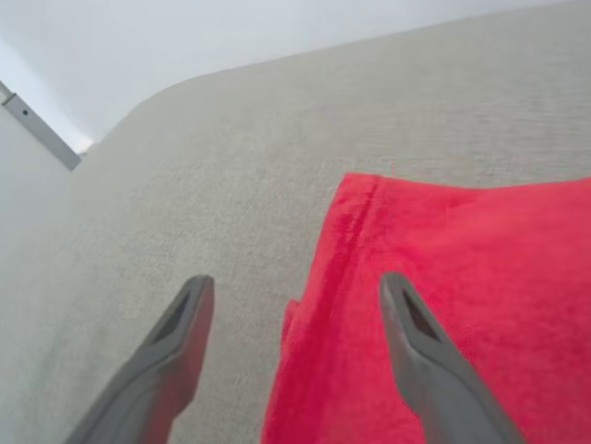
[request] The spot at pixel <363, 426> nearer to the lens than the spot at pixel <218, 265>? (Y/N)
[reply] Y
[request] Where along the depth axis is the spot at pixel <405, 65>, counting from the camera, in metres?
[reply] 0.348
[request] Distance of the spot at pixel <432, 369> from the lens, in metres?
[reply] 0.076
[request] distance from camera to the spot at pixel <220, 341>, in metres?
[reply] 0.245
